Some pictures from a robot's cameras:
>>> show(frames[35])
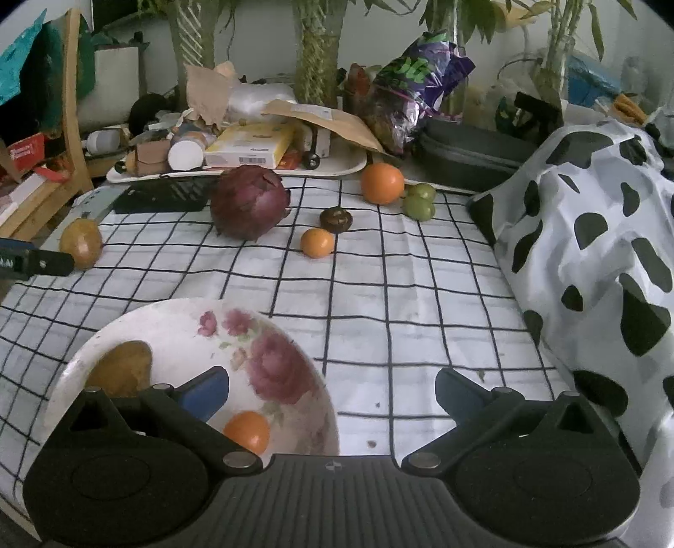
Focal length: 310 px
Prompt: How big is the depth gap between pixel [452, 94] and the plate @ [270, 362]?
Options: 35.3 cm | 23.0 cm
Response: 23.0 cm

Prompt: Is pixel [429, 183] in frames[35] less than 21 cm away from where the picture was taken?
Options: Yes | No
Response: No

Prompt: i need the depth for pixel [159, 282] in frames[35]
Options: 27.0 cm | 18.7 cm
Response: 27.0 cm

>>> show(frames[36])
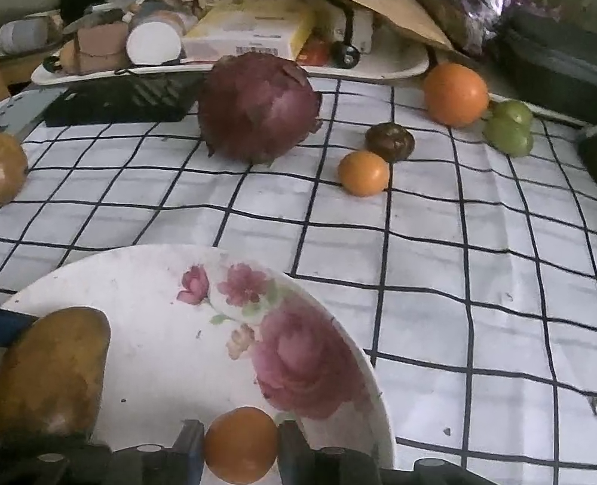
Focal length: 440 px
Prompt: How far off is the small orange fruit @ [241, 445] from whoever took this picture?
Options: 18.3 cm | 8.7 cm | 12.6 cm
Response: 12.6 cm

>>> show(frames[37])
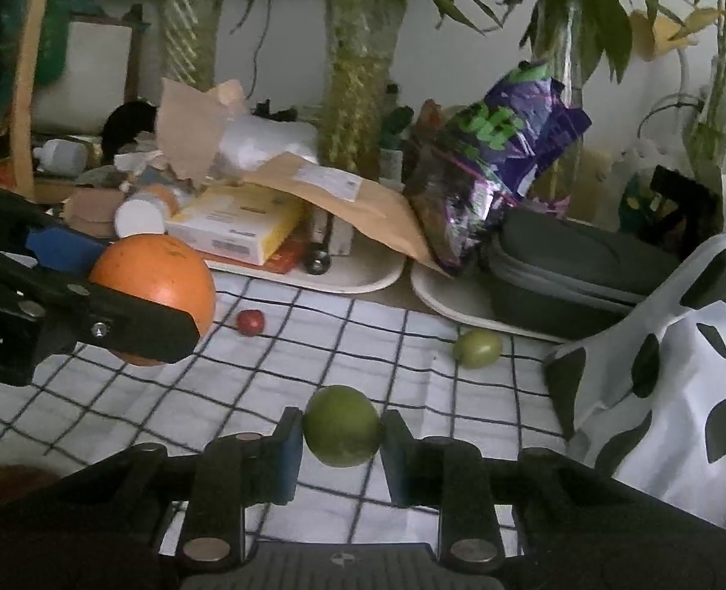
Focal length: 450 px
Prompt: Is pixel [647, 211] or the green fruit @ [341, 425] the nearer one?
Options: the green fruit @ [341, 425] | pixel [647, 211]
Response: the green fruit @ [341, 425]

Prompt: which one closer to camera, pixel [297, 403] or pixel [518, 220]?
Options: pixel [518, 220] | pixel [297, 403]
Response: pixel [297, 403]

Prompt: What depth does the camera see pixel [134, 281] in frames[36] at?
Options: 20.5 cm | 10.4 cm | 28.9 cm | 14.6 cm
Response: 20.5 cm

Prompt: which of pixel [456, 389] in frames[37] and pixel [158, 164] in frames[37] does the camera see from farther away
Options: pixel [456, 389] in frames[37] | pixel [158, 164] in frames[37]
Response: pixel [158, 164] in frames[37]

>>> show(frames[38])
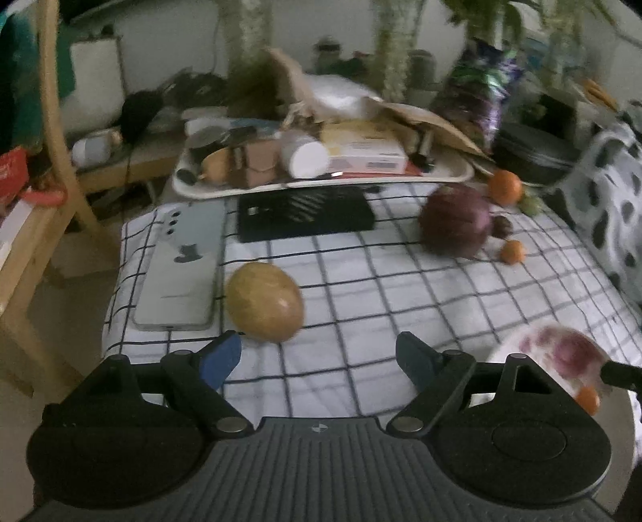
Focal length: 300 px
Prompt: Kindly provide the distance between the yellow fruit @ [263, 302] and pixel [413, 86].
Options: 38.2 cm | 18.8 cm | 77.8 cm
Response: 77.8 cm

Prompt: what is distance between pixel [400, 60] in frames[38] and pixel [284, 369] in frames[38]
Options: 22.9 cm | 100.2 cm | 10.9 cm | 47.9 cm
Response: 47.9 cm

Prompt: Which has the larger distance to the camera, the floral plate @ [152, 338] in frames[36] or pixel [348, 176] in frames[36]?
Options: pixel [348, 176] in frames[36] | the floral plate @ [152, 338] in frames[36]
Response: pixel [348, 176] in frames[36]

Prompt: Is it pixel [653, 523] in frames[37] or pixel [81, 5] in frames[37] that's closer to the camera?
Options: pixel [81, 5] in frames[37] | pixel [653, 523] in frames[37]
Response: pixel [653, 523] in frames[37]

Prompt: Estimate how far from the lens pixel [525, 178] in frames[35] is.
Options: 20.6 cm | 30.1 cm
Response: 30.1 cm

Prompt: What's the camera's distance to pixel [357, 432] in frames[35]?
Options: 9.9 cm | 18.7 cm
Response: 18.7 cm

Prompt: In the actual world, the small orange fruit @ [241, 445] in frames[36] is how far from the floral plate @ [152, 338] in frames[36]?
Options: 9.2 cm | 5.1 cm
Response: 9.2 cm

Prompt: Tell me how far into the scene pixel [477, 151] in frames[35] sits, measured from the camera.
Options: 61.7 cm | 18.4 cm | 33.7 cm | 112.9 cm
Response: 33.7 cm

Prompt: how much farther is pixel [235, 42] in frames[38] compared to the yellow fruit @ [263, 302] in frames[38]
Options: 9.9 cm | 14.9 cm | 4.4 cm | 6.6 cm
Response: 14.9 cm

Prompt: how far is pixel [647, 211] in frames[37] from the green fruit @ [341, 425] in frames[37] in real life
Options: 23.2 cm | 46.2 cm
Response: 46.2 cm

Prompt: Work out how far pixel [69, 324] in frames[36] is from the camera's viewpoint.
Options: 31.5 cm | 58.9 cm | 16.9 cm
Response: 16.9 cm

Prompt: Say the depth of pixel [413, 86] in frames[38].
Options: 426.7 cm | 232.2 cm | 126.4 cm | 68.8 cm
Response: 68.8 cm

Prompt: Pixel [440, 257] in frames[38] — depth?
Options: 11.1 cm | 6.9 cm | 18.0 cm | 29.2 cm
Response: 29.2 cm

